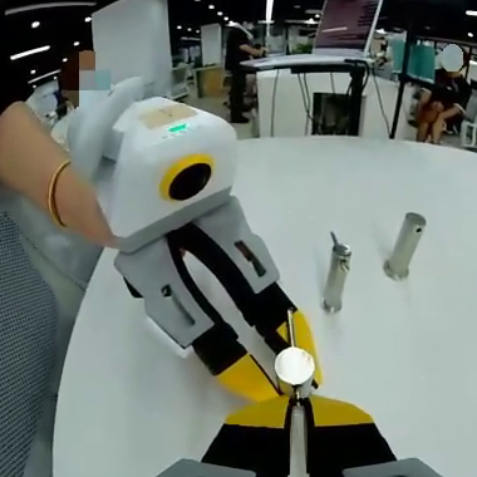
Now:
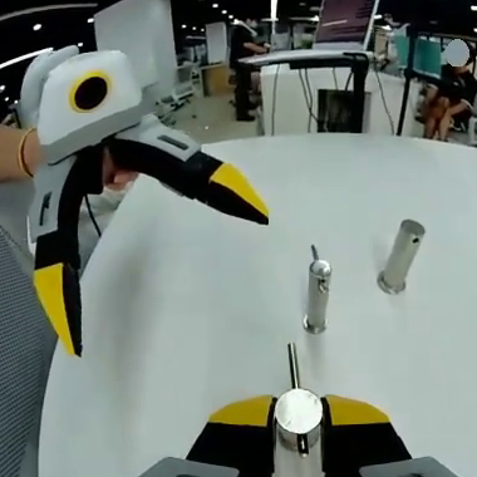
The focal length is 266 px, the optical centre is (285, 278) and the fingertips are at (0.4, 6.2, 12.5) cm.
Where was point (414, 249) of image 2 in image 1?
[417, 238]
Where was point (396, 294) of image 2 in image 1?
[400, 280]
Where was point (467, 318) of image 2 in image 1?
[465, 303]
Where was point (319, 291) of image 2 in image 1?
[341, 270]
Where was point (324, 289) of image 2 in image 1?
[346, 268]
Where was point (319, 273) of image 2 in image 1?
[342, 253]
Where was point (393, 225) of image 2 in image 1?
[397, 217]
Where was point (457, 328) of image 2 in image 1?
[457, 311]
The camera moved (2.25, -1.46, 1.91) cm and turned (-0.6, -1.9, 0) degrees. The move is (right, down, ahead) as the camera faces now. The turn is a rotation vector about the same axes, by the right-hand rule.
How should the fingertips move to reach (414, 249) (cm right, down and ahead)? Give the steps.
In image 1: (417, 238)
Lens distortion: too large to triangulate
Estimated depth ~ 18.2 cm
Right of the camera ~ 9.7 cm
Down from the camera ~ -2.2 cm
Offset = (right, down, depth) - fingertips = (9.7, -2.2, 18.2) - (0.4, 6.2, 12.5) = (9.3, -8.4, 5.7) cm
Between the fingers? no
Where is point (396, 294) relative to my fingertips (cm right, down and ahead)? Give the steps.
In image 1: (400, 280)
Lens distortion: small
Without the rotation = (400, 280) rotated by (0.6, 1.9, 0) degrees = (411, 277)
Disparity in y = 277 - 294 = -17 px
Pixels from centre = 277 - 278 = -1 px
Depth = (focal length * move down - pixels from centre * move ahead) / disparity = (266 * (-1.46) - (-1) * 1.91) / (-17) = (-388.36 - (-1.91)) / (-17) = -386.45 / (-17) = 22.7 cm
Right of the camera ~ 10.0 cm
Down from the camera ~ 1.4 cm
Offset = (right, down, depth) - fingertips = (10.0, 1.4, 22.7) - (0.4, 6.2, 12.5) = (9.6, -4.8, 10.2) cm
Between the fingers? no
